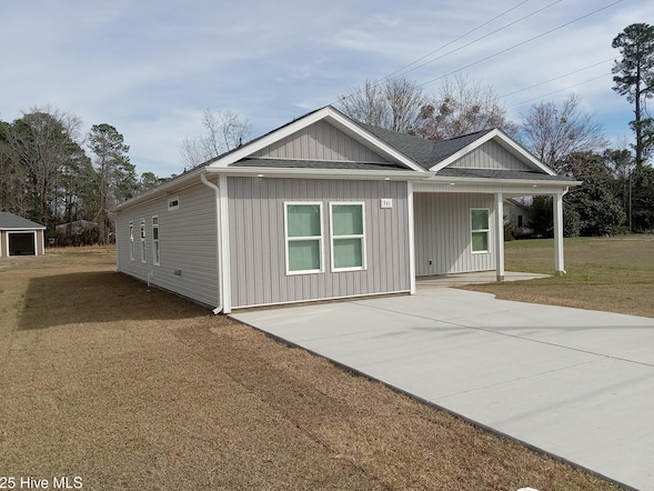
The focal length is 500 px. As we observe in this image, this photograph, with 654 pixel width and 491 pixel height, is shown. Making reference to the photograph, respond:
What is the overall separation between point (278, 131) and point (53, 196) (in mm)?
47668

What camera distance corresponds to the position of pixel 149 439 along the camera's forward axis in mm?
3752

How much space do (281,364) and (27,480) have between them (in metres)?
2.91

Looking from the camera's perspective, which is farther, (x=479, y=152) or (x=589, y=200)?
(x=589, y=200)

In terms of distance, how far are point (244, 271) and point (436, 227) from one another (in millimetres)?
7389

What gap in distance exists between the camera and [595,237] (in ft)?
124

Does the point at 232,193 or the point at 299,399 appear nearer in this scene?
the point at 299,399

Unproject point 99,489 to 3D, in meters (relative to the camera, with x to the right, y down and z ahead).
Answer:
(-1.36, 1.46, 3.03)

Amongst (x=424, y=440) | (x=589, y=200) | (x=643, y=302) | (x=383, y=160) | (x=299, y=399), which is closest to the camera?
(x=424, y=440)

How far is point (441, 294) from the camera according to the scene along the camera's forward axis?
35.4 ft

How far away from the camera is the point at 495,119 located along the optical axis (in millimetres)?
36035

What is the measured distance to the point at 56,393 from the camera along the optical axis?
495cm

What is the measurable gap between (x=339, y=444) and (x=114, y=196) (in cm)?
5257

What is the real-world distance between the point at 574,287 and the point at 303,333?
291 inches

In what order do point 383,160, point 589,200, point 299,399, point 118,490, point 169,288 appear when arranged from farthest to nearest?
point 589,200
point 169,288
point 383,160
point 299,399
point 118,490

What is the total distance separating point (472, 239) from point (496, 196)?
209 cm

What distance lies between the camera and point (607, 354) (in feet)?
18.0

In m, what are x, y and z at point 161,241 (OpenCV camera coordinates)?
(-4.59, -0.11, 14.00)

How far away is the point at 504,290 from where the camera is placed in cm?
1124

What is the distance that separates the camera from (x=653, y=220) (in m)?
40.9

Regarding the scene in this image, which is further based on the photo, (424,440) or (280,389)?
(280,389)

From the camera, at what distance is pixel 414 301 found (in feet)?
32.6

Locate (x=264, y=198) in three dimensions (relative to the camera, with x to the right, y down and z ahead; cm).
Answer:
(-116, -88, 938)
